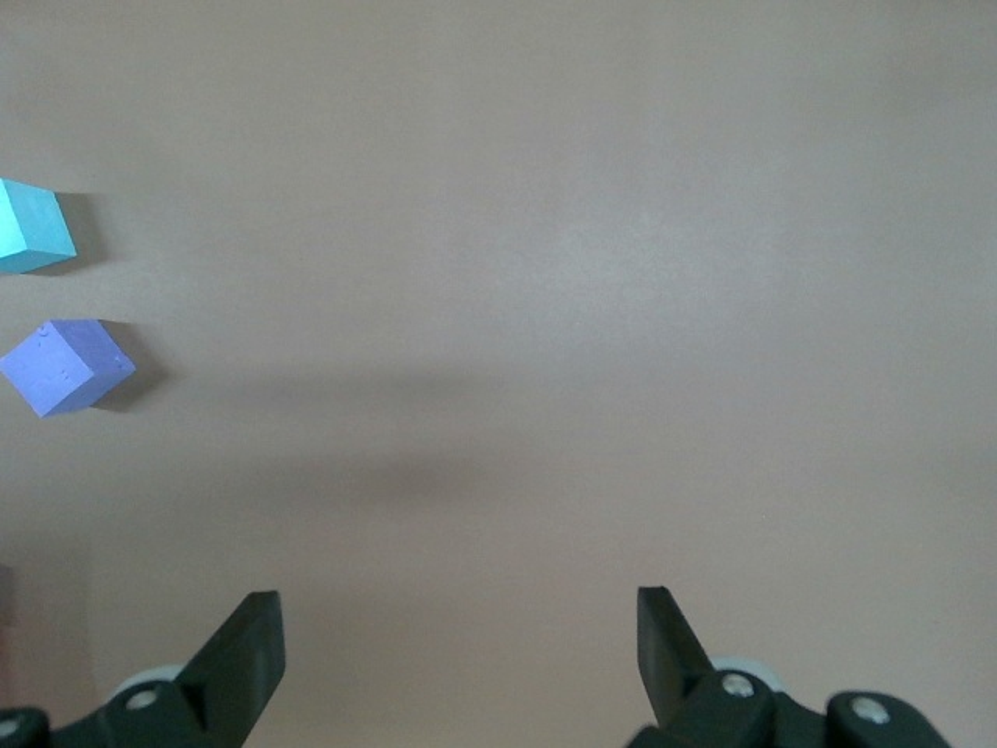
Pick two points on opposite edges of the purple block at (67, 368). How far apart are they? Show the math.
Physical size ~ 7.7 cm
Edges: (37, 331), (94, 401)
Apparent size = sqrt((94 - 37)**2 + (401 - 331)**2) = 90 px
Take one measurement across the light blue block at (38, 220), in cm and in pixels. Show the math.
Physical size ~ 7.1 cm
Edges: (38, 187), (38, 268)
Apparent size = 268 - 187 = 81 px
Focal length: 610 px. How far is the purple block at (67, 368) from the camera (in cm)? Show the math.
Depth = focal length * physical size / apparent size = 610 * 7.7 / 90 = 52.2 cm
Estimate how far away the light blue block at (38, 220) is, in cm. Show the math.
Depth = focal length * physical size / apparent size = 610 * 7.1 / 81 = 53.5 cm
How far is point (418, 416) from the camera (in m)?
0.57
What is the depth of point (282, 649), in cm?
15.4
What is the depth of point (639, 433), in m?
0.57
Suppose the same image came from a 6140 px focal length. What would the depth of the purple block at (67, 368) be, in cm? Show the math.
Depth = focal length * physical size / apparent size = 6140 * 7.7 / 90 = 525.3 cm
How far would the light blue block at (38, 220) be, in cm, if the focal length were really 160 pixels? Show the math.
Depth = focal length * physical size / apparent size = 160 * 7.1 / 81 = 14.0 cm
